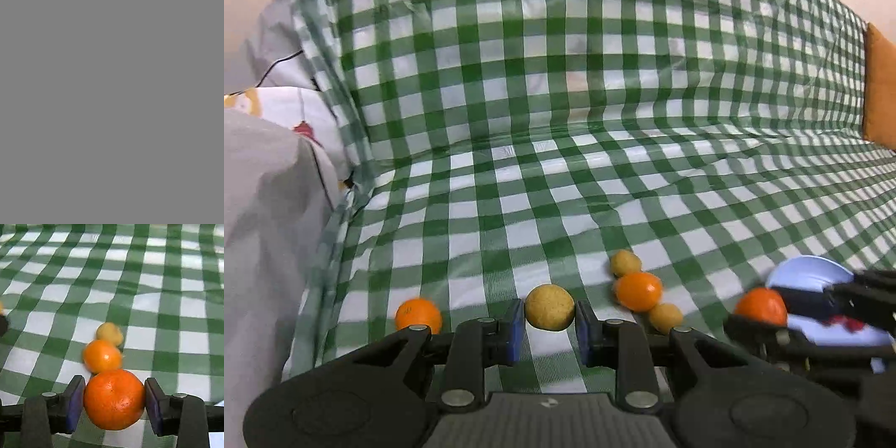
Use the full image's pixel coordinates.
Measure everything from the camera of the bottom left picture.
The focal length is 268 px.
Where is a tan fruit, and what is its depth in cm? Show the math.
Pixel: (109, 332)
Edges: (97, 328), (123, 338)
Size in pixels = √((123 - 97)² + (338 - 328)²) = 28 px
True size ≈ 3.1 cm
Depth = focal length × true size / size in pixels = 268 × 3.1 / 28 = 29.7 cm
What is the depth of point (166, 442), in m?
0.21
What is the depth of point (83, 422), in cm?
23.0
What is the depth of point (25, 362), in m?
0.28
